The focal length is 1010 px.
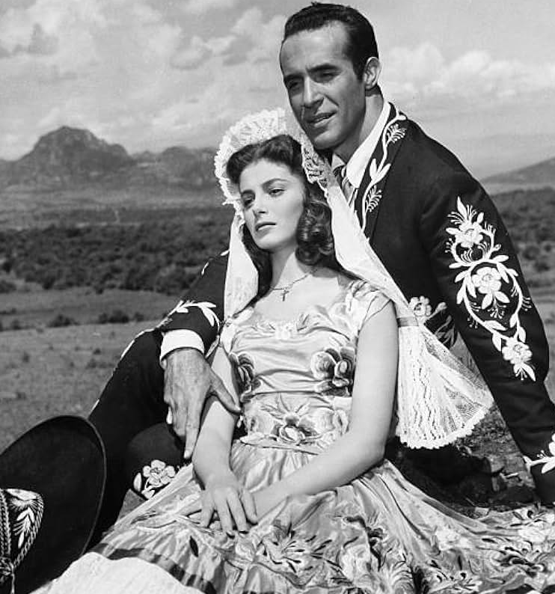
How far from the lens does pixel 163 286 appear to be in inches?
1284

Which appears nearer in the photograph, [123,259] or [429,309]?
[429,309]

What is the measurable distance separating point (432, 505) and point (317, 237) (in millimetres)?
956

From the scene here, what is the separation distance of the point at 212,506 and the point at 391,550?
0.54 meters

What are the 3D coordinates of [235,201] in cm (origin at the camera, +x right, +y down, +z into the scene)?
(-15, -35, 366)

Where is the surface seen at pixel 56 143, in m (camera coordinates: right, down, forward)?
(-10.63, -7.39, 48.53)

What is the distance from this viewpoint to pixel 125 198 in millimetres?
46566

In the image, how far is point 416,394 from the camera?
339cm

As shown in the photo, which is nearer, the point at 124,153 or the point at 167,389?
the point at 167,389

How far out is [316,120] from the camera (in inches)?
143

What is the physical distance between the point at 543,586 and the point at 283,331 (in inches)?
45.6

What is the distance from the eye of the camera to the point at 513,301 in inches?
135

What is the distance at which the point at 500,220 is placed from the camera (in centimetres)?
348

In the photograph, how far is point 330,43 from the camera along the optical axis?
355 centimetres

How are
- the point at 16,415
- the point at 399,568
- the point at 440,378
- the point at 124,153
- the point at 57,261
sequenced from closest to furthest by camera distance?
the point at 399,568
the point at 440,378
the point at 16,415
the point at 57,261
the point at 124,153

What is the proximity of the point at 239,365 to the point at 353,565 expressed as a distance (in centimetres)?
87

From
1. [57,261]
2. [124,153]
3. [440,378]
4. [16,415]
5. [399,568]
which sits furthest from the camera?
[124,153]

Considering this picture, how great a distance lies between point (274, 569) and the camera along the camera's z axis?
2.77 metres

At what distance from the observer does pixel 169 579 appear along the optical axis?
2670mm

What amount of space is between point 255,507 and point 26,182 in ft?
149

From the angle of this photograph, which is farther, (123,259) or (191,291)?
(123,259)

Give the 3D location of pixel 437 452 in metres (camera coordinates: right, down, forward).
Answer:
(0.60, 0.59, 3.81)

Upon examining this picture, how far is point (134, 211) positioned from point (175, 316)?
4114 centimetres
